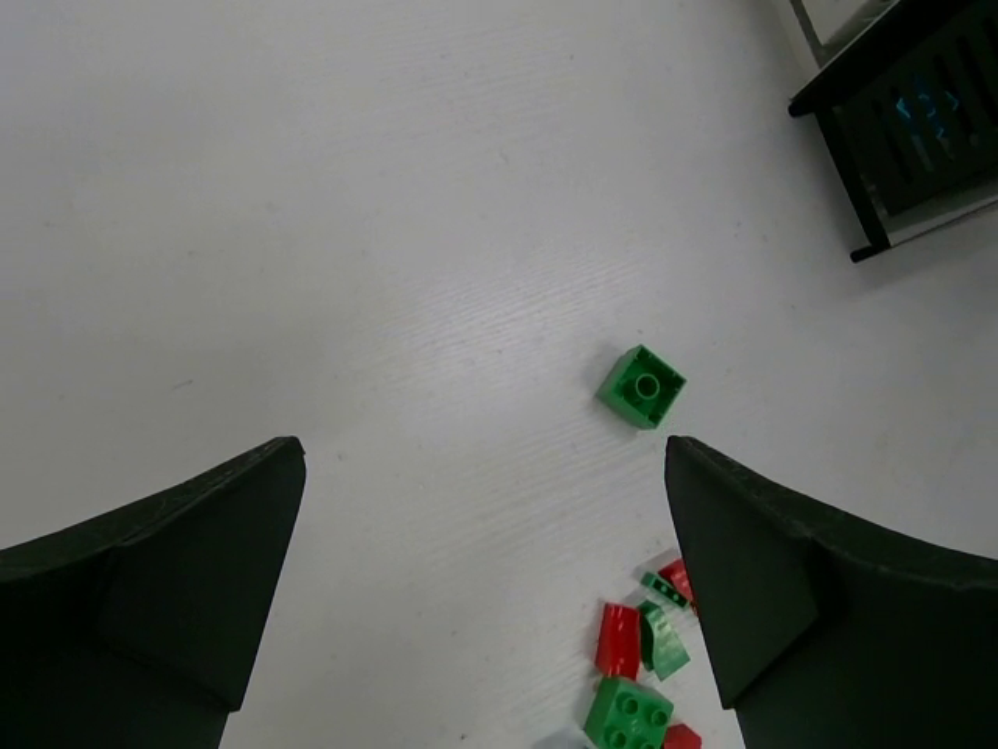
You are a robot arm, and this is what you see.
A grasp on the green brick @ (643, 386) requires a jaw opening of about 3.5 centimetres.
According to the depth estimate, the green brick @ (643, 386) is 32.3 centimetres from the camera.
